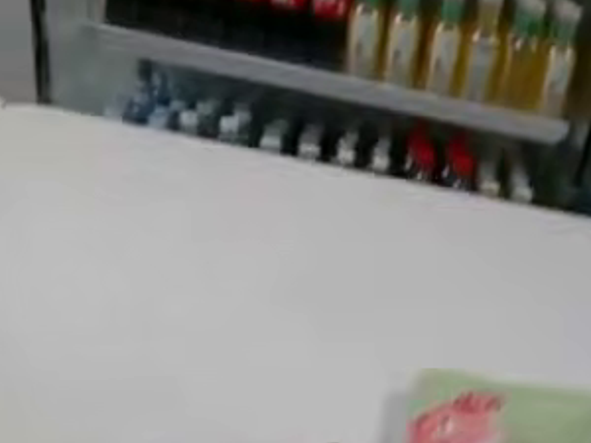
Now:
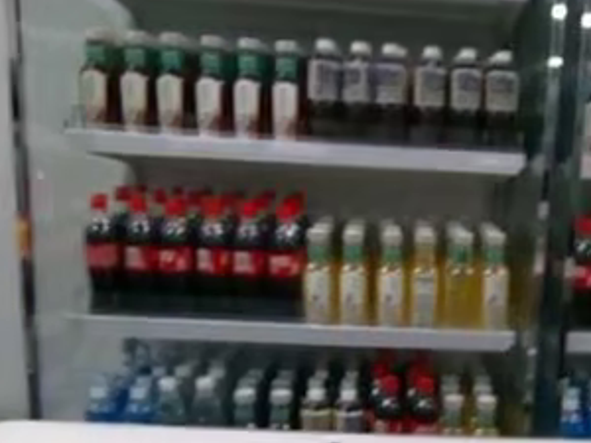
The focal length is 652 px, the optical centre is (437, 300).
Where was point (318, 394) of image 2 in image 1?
[348, 156]
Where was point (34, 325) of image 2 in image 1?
[42, 24]
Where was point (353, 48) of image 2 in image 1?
out of view
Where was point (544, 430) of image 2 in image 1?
hidden
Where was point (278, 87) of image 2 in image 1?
out of view
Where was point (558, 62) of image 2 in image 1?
out of view
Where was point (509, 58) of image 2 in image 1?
out of view
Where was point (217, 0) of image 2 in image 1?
out of view
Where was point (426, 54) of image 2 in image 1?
out of view
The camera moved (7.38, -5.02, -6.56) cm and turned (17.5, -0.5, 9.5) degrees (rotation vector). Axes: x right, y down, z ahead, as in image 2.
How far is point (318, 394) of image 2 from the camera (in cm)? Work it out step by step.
Match in image 1: (348, 156)
Lens distortion: small
With the camera's turn undone = (348, 156) rotated by (-17.5, 0.5, -9.5) degrees = (349, 373)
Shift in x = 349 - 318 = 31 px
Pixels from centre = 349 - 437 = -88 px
Depth = (focal length * move right - pixels from centre * move ahead) / shift = (652 * 7.38 - (-88) * (-6.56)) / 31 = (4811.76 - 577.28) / 31 = 4234.48 / 31 = 136.6 cm
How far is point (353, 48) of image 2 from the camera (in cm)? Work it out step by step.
Match in image 1: out of view, so can't triangulate
Depth ~ 128.8 cm
